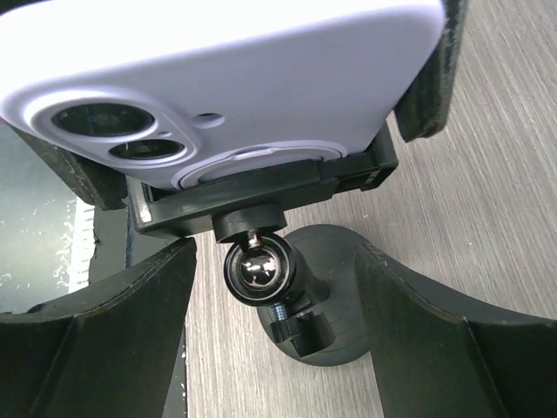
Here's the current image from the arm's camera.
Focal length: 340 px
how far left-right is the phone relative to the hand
It's 1.4 cm left.

